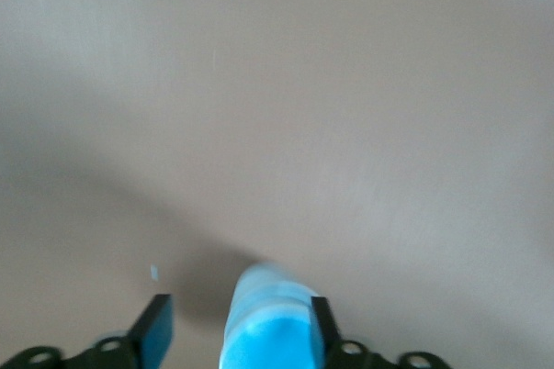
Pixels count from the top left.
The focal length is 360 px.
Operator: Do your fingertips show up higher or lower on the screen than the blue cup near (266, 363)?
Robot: Higher.
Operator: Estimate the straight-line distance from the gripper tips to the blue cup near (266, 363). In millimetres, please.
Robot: 37 millimetres.
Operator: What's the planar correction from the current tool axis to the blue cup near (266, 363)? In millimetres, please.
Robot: 12 millimetres to the right and 30 millimetres down.
